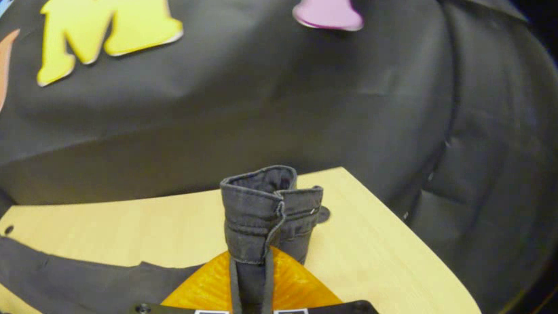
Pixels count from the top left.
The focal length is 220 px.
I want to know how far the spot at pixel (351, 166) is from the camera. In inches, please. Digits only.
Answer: 20.3
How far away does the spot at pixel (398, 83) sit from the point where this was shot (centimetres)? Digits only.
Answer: 44.9
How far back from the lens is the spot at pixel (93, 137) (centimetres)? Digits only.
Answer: 31.9
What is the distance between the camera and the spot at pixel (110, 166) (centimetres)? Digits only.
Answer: 35.5
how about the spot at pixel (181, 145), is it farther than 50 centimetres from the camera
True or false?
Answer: false
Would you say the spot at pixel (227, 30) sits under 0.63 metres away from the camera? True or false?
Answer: true
